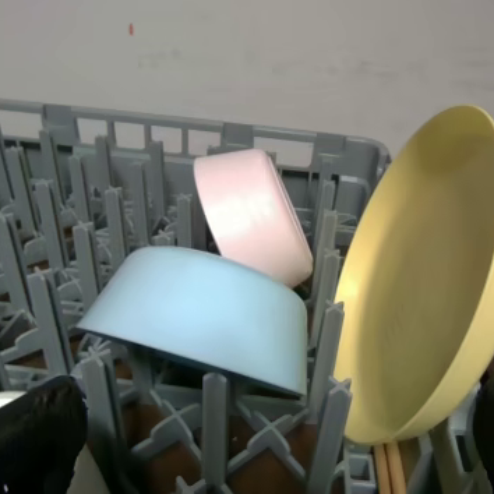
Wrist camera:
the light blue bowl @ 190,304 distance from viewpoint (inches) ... 7.4
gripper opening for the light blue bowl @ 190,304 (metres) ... 0.047
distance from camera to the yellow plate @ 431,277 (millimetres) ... 256
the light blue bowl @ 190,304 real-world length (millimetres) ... 97
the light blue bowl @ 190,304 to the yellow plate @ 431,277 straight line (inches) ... 5.5
